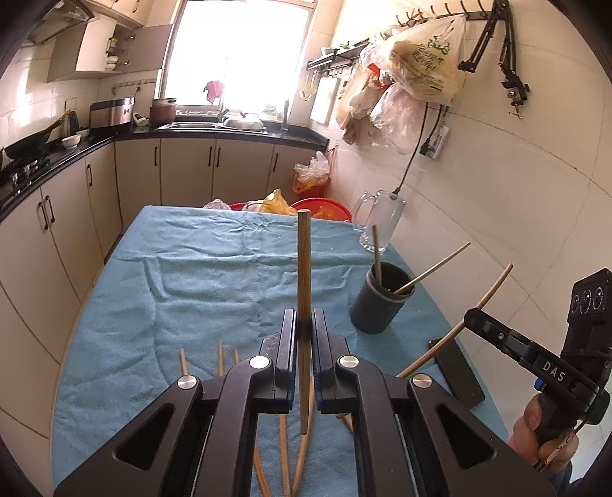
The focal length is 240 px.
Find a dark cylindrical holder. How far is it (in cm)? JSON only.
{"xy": [375, 307], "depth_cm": 34.8}
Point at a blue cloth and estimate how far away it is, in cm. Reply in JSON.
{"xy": [190, 278], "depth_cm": 37.9}
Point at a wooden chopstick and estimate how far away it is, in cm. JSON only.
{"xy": [421, 276], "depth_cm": 34.2}
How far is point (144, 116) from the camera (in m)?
1.327
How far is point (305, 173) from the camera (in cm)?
130.2
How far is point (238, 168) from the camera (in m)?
1.388
